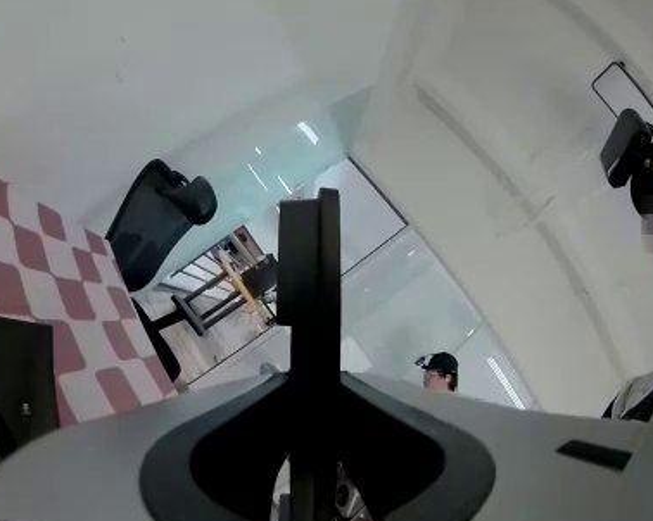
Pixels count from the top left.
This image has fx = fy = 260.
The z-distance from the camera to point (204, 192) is 951 millimeters.
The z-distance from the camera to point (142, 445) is 53 millimeters.
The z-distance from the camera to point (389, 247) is 2187 millimeters.
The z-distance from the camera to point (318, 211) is 103 millimeters.
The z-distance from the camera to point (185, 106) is 898 millimeters.
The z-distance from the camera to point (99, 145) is 750 millimeters.
